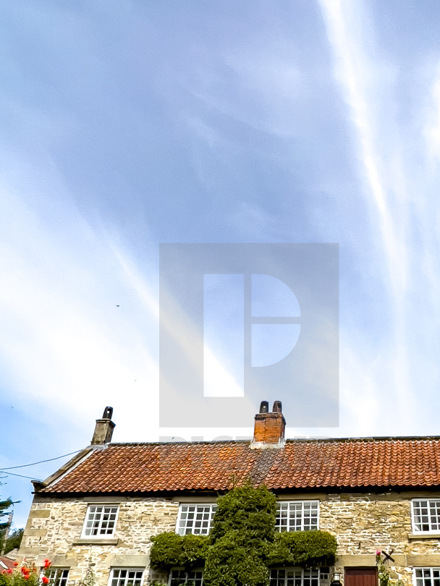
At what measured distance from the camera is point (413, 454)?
24.7 metres

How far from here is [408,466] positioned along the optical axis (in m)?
23.5

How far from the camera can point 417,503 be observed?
21546 mm

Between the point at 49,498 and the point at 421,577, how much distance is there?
51.7 ft

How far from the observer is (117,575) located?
76.9ft

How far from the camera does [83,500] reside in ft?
83.9

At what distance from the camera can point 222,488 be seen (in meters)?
24.2

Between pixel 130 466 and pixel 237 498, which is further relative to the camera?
pixel 130 466

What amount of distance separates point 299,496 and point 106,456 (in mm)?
10832

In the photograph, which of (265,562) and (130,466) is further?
(130,466)

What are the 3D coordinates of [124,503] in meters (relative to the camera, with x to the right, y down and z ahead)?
(-4.03, 9.21, 25.06)

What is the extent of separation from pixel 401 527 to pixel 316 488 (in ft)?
11.4

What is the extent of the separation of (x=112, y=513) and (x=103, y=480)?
174 centimetres

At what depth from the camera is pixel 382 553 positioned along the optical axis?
2079 cm

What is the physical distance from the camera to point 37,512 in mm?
25741

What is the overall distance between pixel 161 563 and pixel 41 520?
621 centimetres

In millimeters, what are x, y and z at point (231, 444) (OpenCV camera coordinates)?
(620, 7655, 28618)

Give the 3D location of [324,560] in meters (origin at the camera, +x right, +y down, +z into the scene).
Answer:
(3.87, 10.02, 21.14)

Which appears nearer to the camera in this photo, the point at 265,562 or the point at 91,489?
the point at 265,562

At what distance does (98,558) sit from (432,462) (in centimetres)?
1417

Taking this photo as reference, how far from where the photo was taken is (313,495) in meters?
23.0
